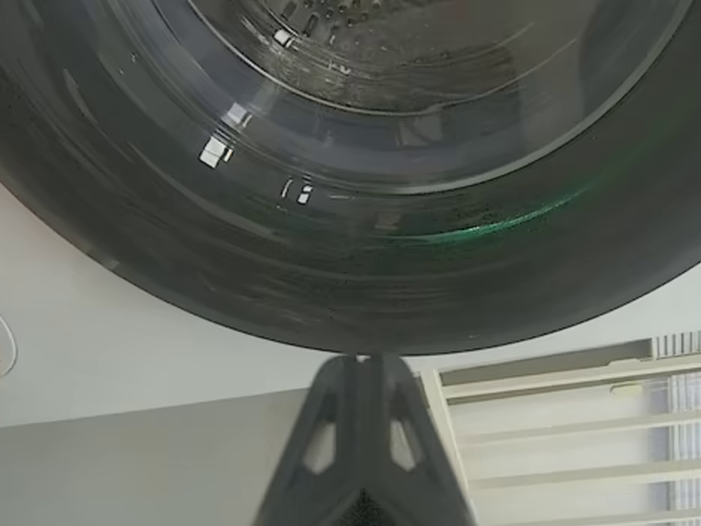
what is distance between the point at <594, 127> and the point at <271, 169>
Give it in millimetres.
190 mm

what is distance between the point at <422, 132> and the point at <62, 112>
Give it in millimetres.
205 mm

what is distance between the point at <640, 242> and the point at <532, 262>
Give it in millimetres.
61 mm

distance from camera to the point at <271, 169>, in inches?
17.7 in

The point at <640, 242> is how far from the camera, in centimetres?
40.8 cm

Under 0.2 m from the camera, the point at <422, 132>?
no

